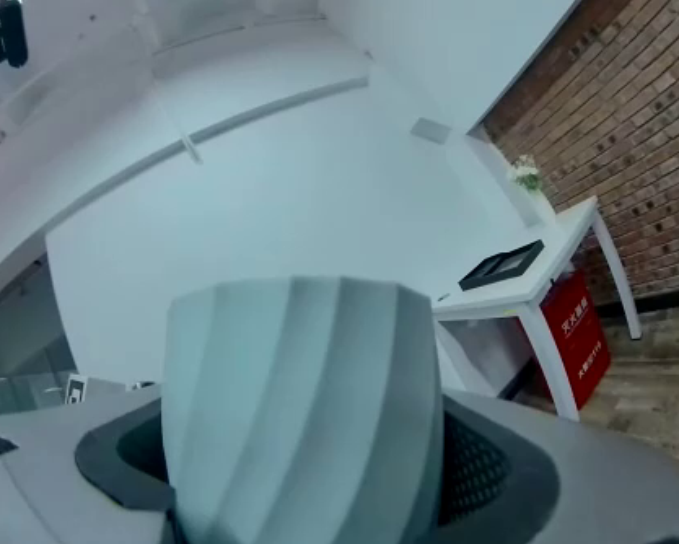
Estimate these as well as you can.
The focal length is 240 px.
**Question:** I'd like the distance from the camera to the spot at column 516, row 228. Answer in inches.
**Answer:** 50 inches

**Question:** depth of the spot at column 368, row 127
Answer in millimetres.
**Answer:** 1312 millimetres

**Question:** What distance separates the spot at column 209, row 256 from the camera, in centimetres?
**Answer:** 100 centimetres

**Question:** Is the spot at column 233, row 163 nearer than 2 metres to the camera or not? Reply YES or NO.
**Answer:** YES

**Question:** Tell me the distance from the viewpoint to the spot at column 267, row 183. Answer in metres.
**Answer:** 1.13 metres

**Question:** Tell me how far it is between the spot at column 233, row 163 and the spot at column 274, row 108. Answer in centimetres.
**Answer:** 44 centimetres

